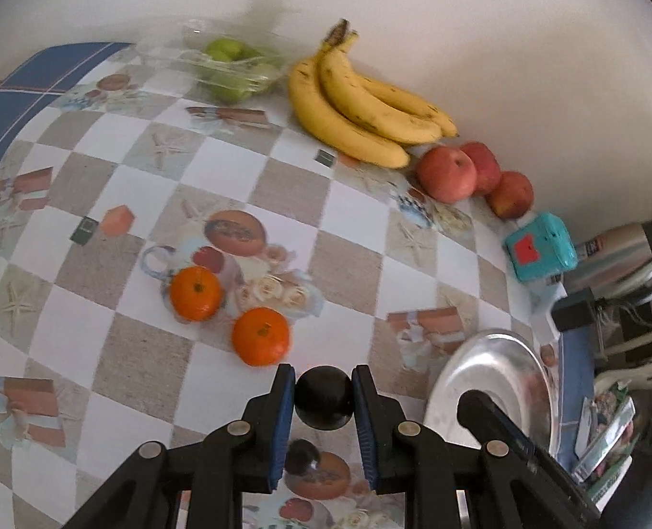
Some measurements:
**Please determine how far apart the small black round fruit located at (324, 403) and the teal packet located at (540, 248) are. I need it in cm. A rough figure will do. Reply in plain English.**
The small black round fruit located at (324, 403) and the teal packet located at (540, 248) sit about 37 centimeters from each other.

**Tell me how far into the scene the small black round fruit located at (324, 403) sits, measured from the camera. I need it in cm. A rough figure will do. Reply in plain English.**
The scene depth at the small black round fruit located at (324, 403) is 11 centimeters.

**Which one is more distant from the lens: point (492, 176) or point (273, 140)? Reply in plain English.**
Of point (492, 176) and point (273, 140), the one sitting further away is point (492, 176).

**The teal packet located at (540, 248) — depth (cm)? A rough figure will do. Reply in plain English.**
The teal packet located at (540, 248) has a depth from the camera of 32 centimeters.

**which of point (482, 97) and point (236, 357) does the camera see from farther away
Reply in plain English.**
Between point (236, 357) and point (482, 97), the one that lies farther from the camera is point (482, 97).

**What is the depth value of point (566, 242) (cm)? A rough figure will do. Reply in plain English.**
From the viewpoint of this photo, point (566, 242) is 31 centimeters away.

